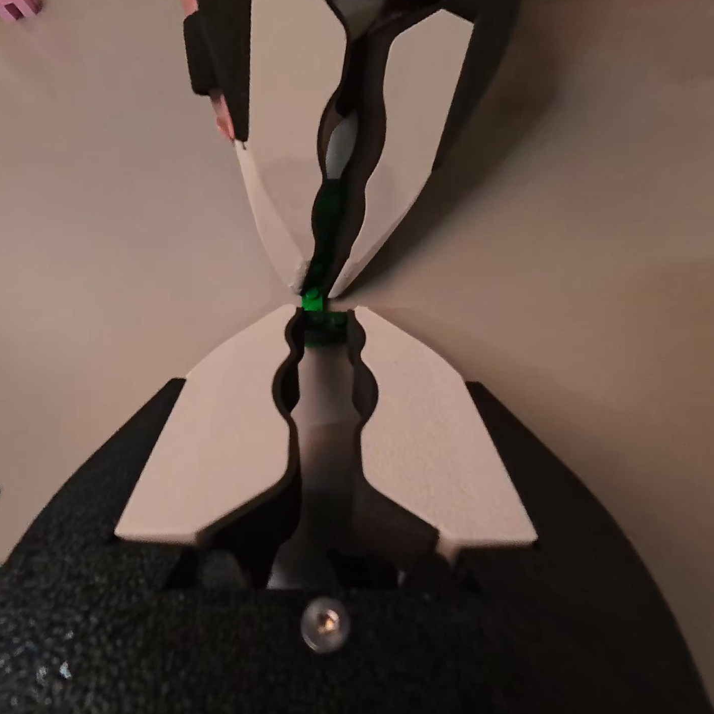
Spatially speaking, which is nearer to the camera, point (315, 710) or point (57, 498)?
point (315, 710)

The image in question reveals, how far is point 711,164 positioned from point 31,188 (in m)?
0.31

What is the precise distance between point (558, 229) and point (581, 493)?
11.0 centimetres

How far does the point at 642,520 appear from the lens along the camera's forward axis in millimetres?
124

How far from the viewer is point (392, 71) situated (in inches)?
4.57

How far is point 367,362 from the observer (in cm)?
10.1

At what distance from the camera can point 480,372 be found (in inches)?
5.61

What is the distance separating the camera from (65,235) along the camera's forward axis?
7.42 inches

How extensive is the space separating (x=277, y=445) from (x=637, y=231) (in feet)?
0.48

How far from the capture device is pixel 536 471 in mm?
78

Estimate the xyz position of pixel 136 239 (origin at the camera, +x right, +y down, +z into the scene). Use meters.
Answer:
(-0.105, -0.056, 0.181)

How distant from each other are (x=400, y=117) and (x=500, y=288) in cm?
6.7

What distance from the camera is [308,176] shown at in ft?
0.40

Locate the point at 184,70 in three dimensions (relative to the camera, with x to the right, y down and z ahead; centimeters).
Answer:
(-9.7, -15.9, 21.1)

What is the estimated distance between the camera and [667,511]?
12.4 centimetres

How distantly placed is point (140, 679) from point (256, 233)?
0.516 feet

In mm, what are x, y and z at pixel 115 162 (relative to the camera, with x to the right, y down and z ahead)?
(-128, -102, 198)

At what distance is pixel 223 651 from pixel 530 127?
0.637ft

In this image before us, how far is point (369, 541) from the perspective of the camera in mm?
77
